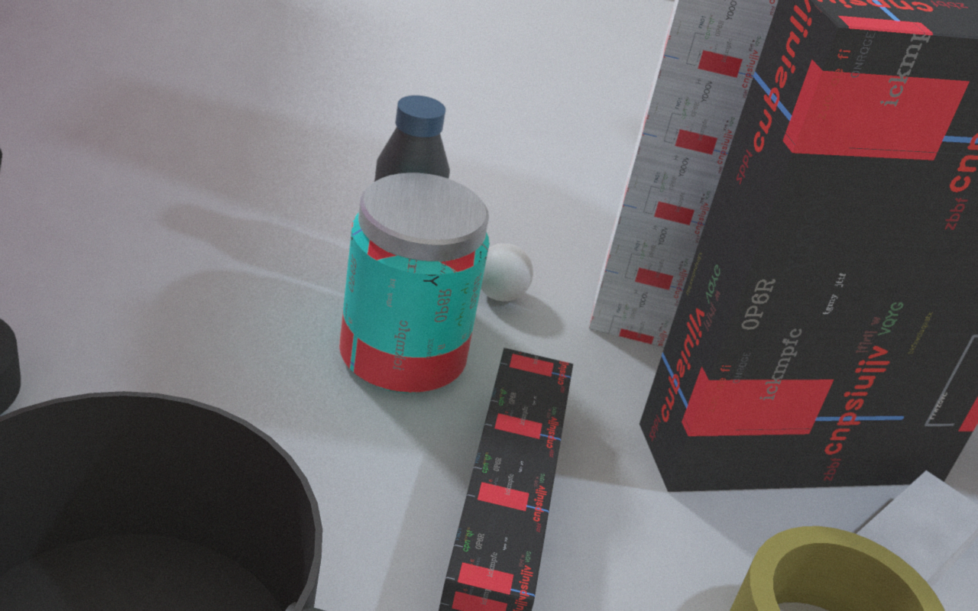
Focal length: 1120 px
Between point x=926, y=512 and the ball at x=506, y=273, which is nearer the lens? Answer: Point x=926, y=512.
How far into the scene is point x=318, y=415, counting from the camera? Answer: Approx. 0.653 m.
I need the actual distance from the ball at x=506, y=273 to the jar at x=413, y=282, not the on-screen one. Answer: Approx. 0.134 m.
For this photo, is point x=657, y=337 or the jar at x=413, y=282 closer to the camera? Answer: The jar at x=413, y=282.
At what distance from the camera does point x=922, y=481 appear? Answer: Approx. 0.652 m.
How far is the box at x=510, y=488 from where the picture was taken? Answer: Approx. 0.579 m.
